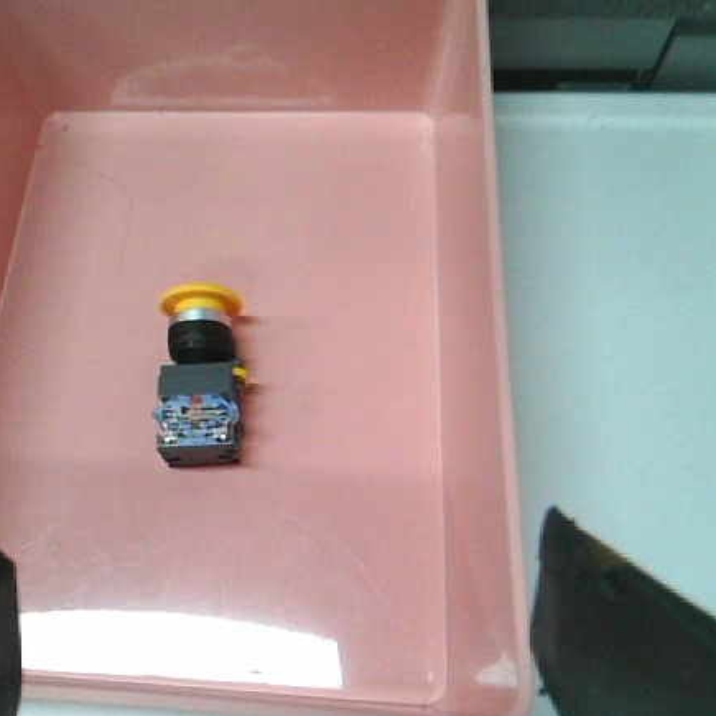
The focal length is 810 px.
To bring the jaws onto the pink bin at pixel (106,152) vertically in the wrist view, the gripper should travel three centimetres up.
For alignment with the pink bin, the direction of travel is left.
Projected onto the approach axis, the distance from the fingertips to the pink bin comes to thirty-six centimetres.
